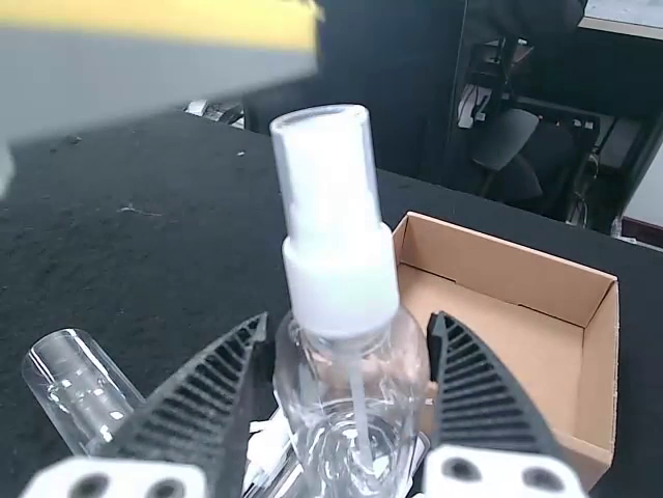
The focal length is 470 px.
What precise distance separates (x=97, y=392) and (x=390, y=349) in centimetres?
23.2

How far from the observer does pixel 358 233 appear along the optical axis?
10.6cm

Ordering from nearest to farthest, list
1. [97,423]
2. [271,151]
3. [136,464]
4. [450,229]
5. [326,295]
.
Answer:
1. [136,464]
2. [326,295]
3. [97,423]
4. [450,229]
5. [271,151]

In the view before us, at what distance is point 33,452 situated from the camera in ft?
0.896

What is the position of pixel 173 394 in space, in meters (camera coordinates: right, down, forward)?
(-0.031, 0.030, 0.095)

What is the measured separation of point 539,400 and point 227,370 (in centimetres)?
26.8

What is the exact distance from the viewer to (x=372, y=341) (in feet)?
0.385

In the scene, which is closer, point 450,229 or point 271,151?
point 450,229

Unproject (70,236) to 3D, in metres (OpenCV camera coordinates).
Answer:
(-0.232, -0.007, 0.430)

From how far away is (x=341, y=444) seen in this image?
0.415 ft

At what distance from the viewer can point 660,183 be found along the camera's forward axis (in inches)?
56.99

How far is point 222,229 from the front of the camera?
1.445 feet

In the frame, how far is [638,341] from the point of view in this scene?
13.59 inches

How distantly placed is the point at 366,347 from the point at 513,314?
0.944ft

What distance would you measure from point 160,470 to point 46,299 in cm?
35.0

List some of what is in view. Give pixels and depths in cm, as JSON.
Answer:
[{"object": "bottle", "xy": [347, 399], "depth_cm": 12.0}, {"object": "box", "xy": [580, 311], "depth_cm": 35.4}]

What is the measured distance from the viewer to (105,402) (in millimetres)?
279

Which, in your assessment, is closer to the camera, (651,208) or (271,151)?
(271,151)
